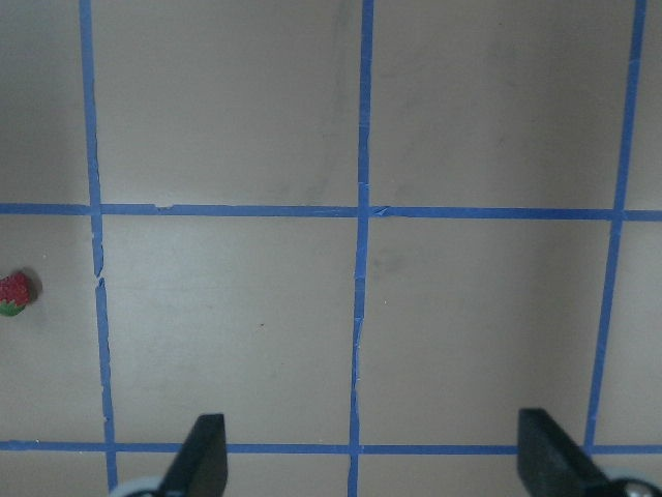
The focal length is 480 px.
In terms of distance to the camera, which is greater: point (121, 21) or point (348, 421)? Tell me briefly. I'd go with point (348, 421).
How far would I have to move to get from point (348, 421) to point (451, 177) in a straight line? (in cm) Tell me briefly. I'd say 25.7 centimeters.
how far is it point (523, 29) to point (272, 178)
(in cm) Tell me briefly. 25.4 centimeters or so.
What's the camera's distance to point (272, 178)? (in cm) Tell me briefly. Around 43.4 centimeters.
